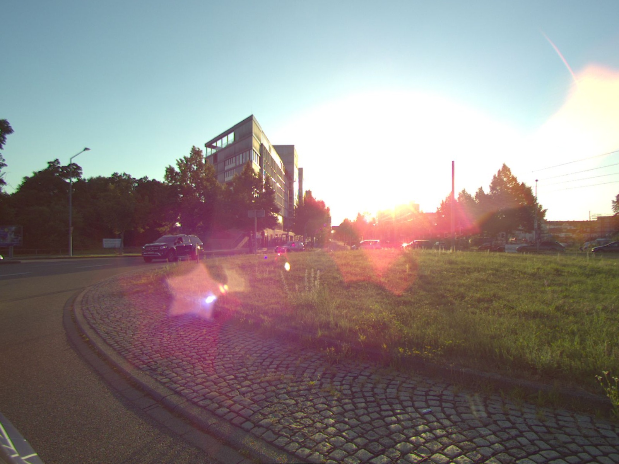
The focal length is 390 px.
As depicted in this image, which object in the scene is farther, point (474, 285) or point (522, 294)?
point (474, 285)

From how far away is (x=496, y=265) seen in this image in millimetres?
14049

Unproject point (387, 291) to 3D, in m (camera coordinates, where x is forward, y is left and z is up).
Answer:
(8.71, -1.75, -1.30)

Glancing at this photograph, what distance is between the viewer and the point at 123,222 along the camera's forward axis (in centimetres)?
4160

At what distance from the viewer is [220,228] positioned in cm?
4782

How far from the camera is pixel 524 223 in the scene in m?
66.8

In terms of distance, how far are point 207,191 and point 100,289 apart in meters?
41.1

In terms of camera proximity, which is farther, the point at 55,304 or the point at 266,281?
the point at 266,281

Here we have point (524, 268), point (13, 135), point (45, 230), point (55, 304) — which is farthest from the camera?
point (45, 230)

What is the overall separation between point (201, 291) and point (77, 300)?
2.99 metres

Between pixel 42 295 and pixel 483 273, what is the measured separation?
486 inches

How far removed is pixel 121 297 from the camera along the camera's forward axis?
8.98 m

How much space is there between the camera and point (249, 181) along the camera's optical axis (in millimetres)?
52467

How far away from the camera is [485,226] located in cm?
7865

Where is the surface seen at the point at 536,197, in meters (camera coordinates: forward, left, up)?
(57.44, -33.41, 4.91)

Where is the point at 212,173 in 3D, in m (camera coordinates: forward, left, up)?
(49.00, 12.36, 7.33)

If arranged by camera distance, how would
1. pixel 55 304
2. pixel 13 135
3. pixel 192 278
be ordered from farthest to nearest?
pixel 13 135
pixel 192 278
pixel 55 304

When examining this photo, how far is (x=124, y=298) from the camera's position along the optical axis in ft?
29.2

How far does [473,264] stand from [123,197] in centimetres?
3775

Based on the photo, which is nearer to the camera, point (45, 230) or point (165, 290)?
point (165, 290)

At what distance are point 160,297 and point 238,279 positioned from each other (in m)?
2.53

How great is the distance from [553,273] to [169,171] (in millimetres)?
45136

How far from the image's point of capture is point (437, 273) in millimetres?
11781
